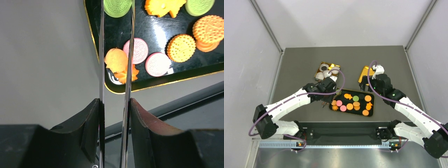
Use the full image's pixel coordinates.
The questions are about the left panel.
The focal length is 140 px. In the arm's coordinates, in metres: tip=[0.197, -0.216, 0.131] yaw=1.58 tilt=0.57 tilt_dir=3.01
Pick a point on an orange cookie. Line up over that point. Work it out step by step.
Orange cookie: pixel (117, 61)
Going straight down, the gripper lands at: (110, 75)
Offset right in the picture ≈ 0.012 m
Offset up in the picture ≈ 0.030 m
Picture right, in the arm's axes = (cos(yaw), sin(yaw)) = (cos(1.58), sin(1.58)) = (-0.009, 1.000)
Picture up, in the arm's axes = (-sin(yaw), cos(yaw)) = (-1.000, -0.009)
Move = offset right × picture right + offset up × picture up = 0.012 × (-0.009, 1.000) + 0.030 × (-1.000, -0.009) = (-0.030, 0.012) m
Target = tip + move = (0.197, -0.216) + (-0.030, 0.012) = (0.167, -0.204) m
Distance to move = √((-0.030)² + 0.012²) = 0.032 m
Lined up to begin with (within 0.02 m)? 0.032 ≥ 0.02, so no
